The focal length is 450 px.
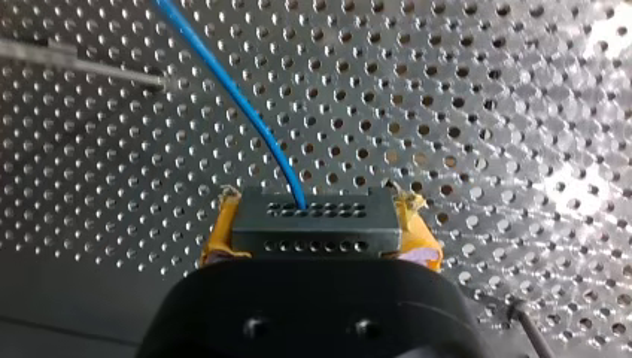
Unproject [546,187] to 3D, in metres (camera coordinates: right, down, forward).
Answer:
(0.155, -0.003, 0.307)

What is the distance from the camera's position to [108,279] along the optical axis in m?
0.38

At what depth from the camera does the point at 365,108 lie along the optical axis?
317 mm

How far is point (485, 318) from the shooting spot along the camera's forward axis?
328 millimetres

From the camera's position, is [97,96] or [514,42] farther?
[97,96]

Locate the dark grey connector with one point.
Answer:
[313, 223]

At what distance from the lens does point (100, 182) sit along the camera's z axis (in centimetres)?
36.8

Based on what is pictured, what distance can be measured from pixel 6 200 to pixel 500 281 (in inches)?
16.13

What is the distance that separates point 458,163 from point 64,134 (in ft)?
1.02

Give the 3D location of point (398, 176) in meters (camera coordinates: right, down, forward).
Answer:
(0.058, -0.011, 0.320)

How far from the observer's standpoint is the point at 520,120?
303 mm

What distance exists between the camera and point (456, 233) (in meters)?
0.33

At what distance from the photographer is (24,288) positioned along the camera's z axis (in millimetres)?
396

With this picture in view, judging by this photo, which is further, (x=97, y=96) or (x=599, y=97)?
(x=97, y=96)

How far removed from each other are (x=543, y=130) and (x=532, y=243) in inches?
3.08

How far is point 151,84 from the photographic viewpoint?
0.33 m

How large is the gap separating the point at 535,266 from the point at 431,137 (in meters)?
0.12

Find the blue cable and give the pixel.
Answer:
(240, 97)
